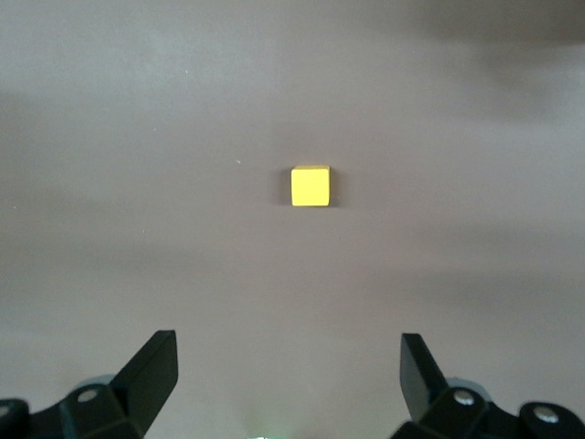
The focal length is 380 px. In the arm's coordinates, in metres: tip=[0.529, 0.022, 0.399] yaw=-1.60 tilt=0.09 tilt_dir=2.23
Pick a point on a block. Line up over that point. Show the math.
Block: pixel (310, 185)
Where the gripper would land: (326, 202)
Offset right in the image ≈ -0.021 m
Offset up in the image ≈ 0.022 m
Image right, in the arm's axes = (cos(yaw), sin(yaw)) = (cos(-1.60), sin(-1.60)) = (-0.029, -1.000)
Image up, in the arm's axes = (-sin(yaw), cos(yaw)) = (1.000, -0.029)
Move = offset right × image right + offset up × image up = -0.021 × (-0.029, -1.000) + 0.022 × (1.000, -0.029) = (0.023, 0.020) m
New position = tip + move = (0.529, 0.022) + (0.023, 0.020) = (0.552, 0.042) m
Length of the move = √(0.023² + 0.020²) = 0.030 m
Lined up already (within 0.02 m)? 0.030 ≥ 0.02, so no
